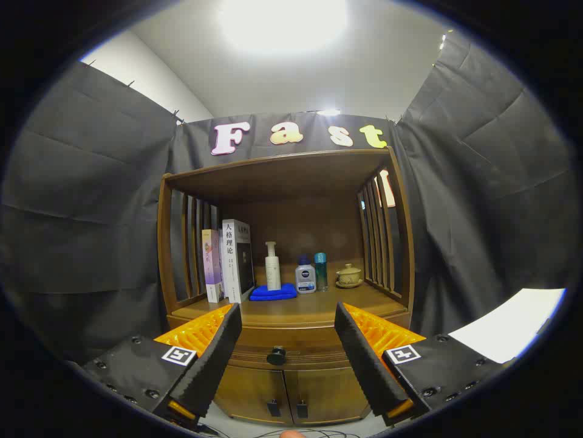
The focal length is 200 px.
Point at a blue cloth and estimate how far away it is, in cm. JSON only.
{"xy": [260, 294], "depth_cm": 53.7}
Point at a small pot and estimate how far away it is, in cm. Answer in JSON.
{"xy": [350, 274], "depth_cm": 58.7}
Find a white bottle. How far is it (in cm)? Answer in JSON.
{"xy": [271, 260], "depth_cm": 60.5}
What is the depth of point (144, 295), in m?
0.707
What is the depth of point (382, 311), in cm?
35.7
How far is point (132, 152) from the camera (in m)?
0.795
